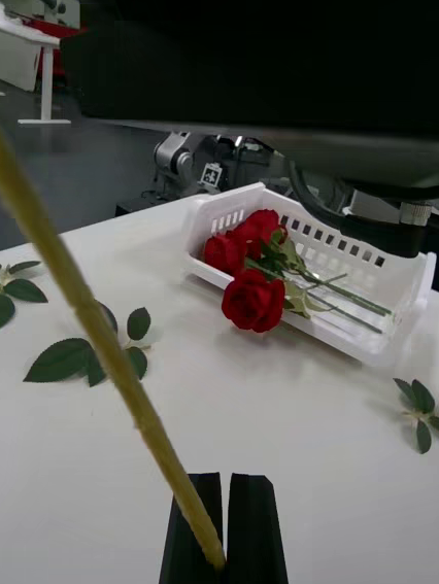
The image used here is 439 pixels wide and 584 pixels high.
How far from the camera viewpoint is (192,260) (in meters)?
0.641

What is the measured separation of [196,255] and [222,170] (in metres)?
1.335

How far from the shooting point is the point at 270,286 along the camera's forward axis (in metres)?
0.533

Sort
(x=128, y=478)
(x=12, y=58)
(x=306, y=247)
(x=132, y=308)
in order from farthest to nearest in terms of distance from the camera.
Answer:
1. (x=12, y=58)
2. (x=306, y=247)
3. (x=132, y=308)
4. (x=128, y=478)

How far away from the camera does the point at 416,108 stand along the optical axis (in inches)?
2.74

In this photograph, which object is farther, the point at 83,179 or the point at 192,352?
the point at 83,179

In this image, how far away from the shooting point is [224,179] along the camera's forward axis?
1.982 metres

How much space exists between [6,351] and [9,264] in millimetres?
185

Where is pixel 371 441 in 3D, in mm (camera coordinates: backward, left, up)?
(-455, -172, -169)

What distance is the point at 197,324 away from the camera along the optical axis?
56.5 centimetres

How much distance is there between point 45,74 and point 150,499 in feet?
15.129

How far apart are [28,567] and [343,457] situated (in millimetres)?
300

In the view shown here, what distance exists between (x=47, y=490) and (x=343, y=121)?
354 millimetres

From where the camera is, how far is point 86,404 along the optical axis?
0.406 meters

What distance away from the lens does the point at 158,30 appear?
8.3 centimetres

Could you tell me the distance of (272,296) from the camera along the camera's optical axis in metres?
0.528

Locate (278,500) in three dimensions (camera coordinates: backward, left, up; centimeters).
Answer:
(-36.6, -5.4, -18.9)

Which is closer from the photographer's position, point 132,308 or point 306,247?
point 132,308

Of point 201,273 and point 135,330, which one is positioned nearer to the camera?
point 135,330

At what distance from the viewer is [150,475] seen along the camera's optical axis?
35.8 centimetres

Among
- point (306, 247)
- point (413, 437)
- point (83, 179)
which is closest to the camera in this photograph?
point (413, 437)

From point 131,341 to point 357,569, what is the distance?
32.7 centimetres

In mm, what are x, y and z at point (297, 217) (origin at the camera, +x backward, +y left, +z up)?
(-799, -155, 148)
